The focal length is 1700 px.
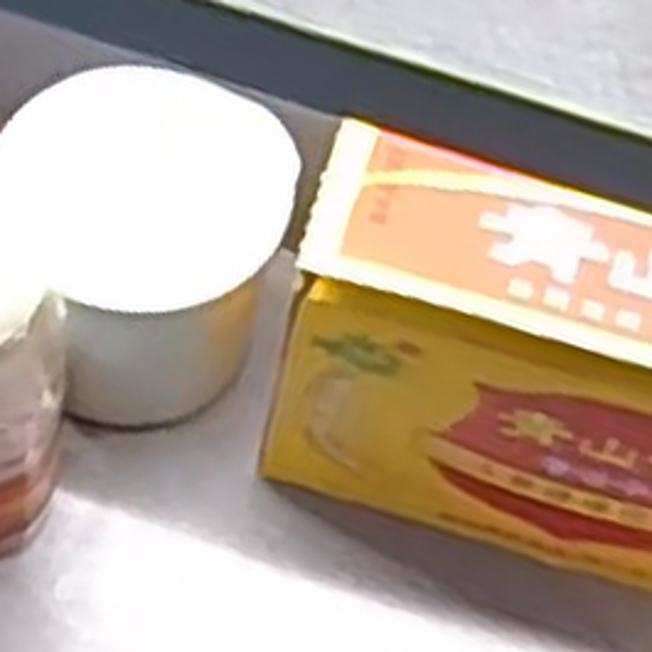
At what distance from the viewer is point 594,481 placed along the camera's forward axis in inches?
23.79

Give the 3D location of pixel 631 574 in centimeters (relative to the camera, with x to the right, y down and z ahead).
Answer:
(11.0, 9.0, 63.6)

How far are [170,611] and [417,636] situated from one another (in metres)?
0.091

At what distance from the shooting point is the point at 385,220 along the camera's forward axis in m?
0.565

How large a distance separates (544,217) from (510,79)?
0.292 meters

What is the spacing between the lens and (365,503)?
2.119ft

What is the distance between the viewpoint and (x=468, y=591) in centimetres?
65.4

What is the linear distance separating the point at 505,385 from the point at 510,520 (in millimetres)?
79

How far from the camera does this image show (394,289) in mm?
551

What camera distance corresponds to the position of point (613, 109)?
0.292 meters

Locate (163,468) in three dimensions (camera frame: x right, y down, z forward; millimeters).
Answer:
(-63, 55, 656)

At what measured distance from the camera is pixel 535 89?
0.291 m

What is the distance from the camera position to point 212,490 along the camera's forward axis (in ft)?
2.145

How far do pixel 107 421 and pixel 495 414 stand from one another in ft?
0.522

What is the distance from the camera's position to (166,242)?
0.582 meters

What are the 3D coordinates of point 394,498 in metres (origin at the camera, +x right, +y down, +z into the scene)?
(0.025, 0.064, 0.640)
